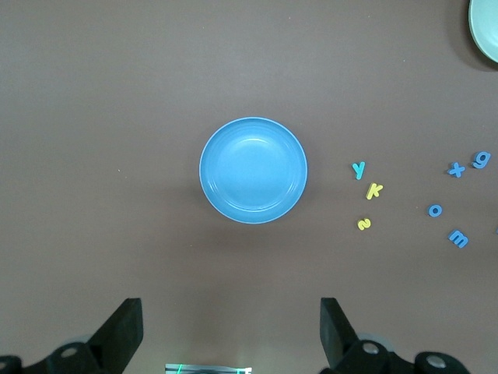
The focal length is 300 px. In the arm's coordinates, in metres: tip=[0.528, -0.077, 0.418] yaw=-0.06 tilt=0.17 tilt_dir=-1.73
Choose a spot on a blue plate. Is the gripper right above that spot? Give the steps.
Blue plate: at (254, 170)
Where the gripper would land: (249, 167)
Offset right in the image ≈ 0.008 m
Offset up in the image ≈ -0.006 m
Image right, in the arm's axes = (cos(yaw), sin(yaw)) = (cos(-0.06), sin(-0.06)) = (0.998, -0.060)
Image up, in the arm's axes = (-sin(yaw), cos(yaw)) = (0.060, 0.998)
Move = offset right · image right + offset up · image up = 0.008 · (0.998, -0.060) + (-0.006) · (0.060, 0.998) = (0.008, -0.006) m
Target = tip + move = (0.528, -0.077) + (0.008, -0.006) = (0.536, -0.083) m
Length of the move = √(0.008² + (-0.006)²) = 0.010 m
Lined up (within 0.02 m)? 0.010 < 0.02, so yes
